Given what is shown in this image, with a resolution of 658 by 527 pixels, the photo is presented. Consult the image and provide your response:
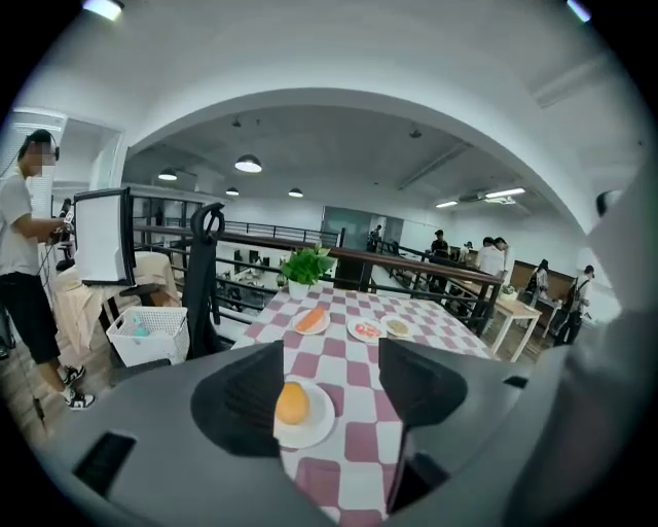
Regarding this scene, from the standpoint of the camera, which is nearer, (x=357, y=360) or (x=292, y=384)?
(x=292, y=384)

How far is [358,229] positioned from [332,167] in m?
2.787

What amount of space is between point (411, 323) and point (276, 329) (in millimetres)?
598

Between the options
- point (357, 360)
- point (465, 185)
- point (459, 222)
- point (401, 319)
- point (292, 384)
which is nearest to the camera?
point (292, 384)

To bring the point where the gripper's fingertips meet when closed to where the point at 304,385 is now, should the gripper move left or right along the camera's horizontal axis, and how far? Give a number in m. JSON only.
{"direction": "left", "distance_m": 0.067}

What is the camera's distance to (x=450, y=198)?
4.862 metres

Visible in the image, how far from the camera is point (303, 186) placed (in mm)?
6137

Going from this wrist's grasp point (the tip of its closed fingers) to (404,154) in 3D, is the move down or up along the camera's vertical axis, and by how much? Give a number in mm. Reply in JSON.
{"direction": "up", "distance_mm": 3114}

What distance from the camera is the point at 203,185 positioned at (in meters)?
4.080

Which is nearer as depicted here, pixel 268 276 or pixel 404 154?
pixel 404 154

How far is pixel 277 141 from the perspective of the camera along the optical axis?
11.799ft

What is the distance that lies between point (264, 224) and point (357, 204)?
14.281ft

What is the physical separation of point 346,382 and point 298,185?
22.936ft

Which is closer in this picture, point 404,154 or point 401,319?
point 401,319

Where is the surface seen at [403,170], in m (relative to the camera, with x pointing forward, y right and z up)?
(4.370, 2.419, 3.128)

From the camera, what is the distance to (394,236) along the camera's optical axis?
6.592 metres

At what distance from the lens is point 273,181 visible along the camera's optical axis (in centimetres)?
612.5

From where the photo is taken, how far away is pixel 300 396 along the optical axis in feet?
0.797

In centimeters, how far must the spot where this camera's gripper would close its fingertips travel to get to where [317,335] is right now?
45.1

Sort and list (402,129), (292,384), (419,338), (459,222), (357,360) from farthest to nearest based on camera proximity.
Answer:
(459,222) > (402,129) > (419,338) > (357,360) > (292,384)

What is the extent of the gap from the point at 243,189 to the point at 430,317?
8.155 metres

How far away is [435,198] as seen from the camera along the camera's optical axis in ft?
18.491

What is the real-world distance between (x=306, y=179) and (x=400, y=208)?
415.1 centimetres

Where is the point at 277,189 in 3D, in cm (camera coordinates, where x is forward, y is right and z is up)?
(626.0, -233.0, 332.6)

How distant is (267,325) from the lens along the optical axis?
1.685 feet

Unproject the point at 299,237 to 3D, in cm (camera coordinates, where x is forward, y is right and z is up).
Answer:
(706.8, -140.7, 130.3)

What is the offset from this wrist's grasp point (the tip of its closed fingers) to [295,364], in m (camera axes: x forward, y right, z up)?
(0.266, -0.102, -0.218)
